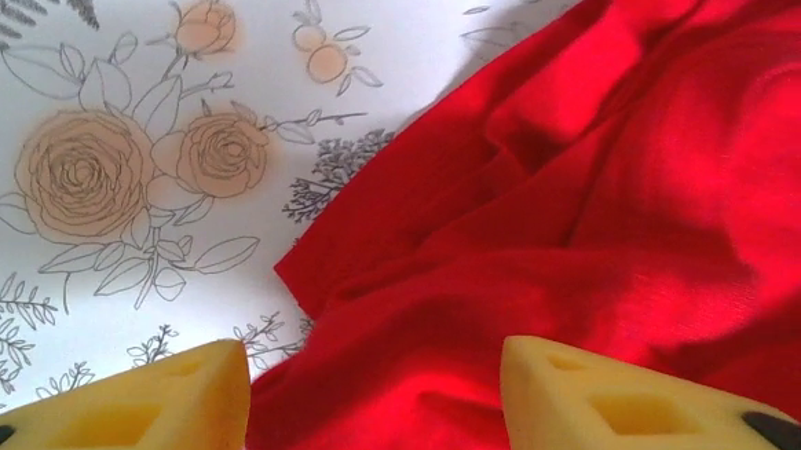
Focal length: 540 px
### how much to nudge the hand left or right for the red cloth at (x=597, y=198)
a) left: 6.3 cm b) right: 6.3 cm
b

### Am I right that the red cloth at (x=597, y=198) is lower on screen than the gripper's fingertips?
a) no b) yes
a

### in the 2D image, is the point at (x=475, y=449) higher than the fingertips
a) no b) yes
a

